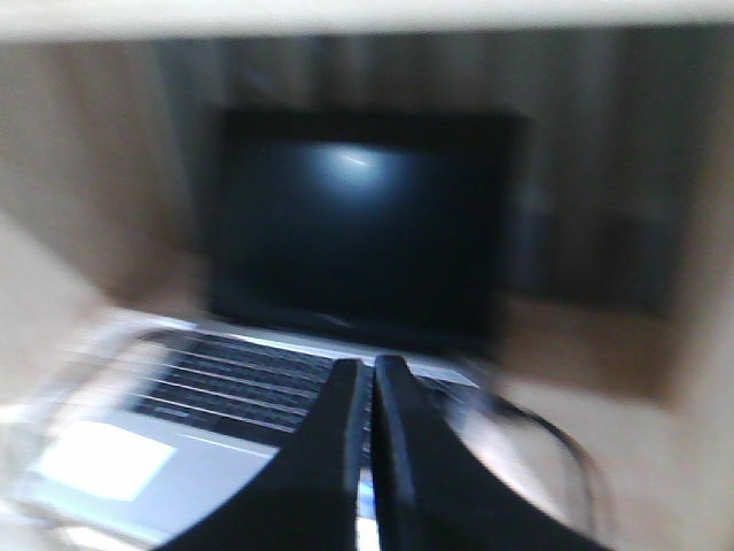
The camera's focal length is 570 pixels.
Guess how far the spot at (565, 414) is from the lens.
=> Around 472 mm
Which is the far one, the spot at (106, 382) or the spot at (393, 476)?
=> The spot at (106, 382)
how much behind the spot at (613, 528) is the spot at (151, 373)
=> Around 111 mm
Say the depth of the spot at (69, 454).
=> Around 432 mm
The spot at (393, 476) from the spot at (69, 454), distance?
=> Around 439 mm
